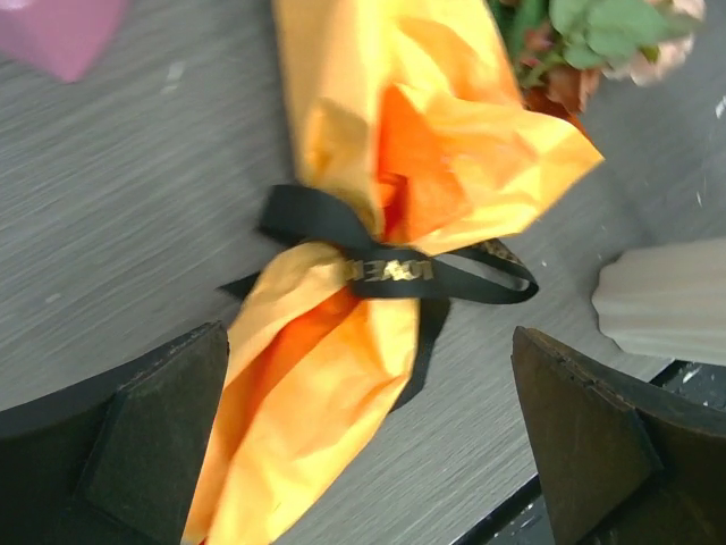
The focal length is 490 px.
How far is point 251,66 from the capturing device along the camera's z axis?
0.34 metres

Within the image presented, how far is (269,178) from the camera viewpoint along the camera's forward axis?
0.33 m

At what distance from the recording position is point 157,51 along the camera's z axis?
324 millimetres

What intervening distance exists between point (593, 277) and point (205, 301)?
29.0 cm

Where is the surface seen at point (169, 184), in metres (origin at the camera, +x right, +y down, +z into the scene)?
(-0.125, -0.057, 0.321)

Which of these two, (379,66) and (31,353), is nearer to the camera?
(379,66)

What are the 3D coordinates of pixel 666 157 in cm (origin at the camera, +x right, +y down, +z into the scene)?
(25.4, -9.6, 40.0)

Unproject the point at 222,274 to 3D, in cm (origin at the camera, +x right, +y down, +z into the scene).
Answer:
(-9.2, 0.1, 32.4)

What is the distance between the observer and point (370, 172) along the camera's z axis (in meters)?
0.25

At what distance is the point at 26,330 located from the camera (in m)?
0.30

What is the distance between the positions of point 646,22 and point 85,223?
1.226 ft

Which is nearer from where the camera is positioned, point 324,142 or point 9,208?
point 324,142

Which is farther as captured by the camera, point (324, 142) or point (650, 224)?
point (650, 224)

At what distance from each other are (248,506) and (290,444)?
3.3cm

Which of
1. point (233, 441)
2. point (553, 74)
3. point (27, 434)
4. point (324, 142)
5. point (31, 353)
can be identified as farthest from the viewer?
point (553, 74)

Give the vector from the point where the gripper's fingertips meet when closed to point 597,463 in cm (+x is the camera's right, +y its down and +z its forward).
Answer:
(4.3, 1.8, -5.8)

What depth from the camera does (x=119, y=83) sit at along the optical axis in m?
0.32

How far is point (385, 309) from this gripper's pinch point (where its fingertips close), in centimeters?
12.2

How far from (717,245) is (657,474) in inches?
11.14

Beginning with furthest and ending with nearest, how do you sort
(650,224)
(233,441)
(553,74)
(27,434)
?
(650,224), (553,74), (233,441), (27,434)

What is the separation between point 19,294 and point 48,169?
0.257ft

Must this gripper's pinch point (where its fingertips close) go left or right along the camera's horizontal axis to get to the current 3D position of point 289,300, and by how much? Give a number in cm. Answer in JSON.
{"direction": "left", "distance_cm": 3.8}

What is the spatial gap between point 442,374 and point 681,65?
1.100 feet

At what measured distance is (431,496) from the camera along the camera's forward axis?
0.34 meters

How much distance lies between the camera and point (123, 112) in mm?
317

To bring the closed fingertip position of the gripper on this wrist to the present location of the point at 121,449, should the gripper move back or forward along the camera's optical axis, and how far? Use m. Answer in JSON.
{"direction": "back", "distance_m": 0.061}

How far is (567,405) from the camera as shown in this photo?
0.345 ft
